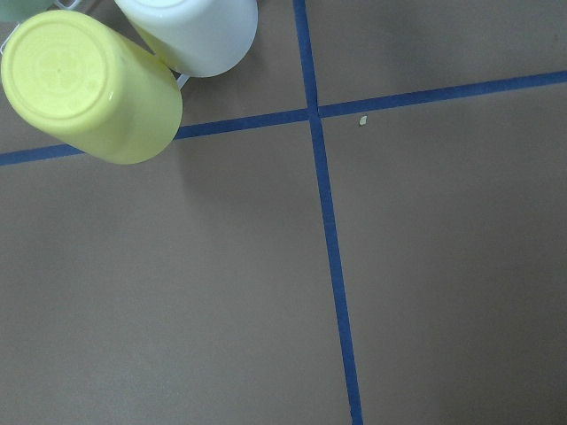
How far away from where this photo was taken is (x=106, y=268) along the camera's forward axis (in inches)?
13.87

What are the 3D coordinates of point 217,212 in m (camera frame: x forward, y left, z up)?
(0.348, 0.056, 0.002)

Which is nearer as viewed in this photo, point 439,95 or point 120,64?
point 120,64

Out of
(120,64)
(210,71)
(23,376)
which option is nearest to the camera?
(120,64)

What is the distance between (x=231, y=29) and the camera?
22.7cm

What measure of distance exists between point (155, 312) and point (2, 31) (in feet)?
0.879

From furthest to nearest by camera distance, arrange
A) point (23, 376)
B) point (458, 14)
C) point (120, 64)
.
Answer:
point (23, 376) → point (458, 14) → point (120, 64)

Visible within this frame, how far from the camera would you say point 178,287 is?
0.353 m

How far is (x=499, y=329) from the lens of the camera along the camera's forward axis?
0.351m

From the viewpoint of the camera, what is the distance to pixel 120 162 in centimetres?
25.7

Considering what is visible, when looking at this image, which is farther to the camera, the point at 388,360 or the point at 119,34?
the point at 388,360

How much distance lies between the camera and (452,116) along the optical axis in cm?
34.1

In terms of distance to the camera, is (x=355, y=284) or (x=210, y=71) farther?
(x=355, y=284)

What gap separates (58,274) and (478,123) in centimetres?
37.7

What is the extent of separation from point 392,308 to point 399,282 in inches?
0.90

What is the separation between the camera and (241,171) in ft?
1.136

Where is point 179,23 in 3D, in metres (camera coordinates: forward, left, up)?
(0.195, 0.049, 0.091)

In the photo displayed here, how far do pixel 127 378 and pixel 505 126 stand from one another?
38.7cm

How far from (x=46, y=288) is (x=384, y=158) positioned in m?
0.309

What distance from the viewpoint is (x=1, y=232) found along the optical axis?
13.84 inches

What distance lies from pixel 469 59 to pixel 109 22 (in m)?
0.298

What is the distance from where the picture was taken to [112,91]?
0.622ft

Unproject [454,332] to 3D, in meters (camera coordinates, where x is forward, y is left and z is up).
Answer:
(0.352, -0.145, -0.101)
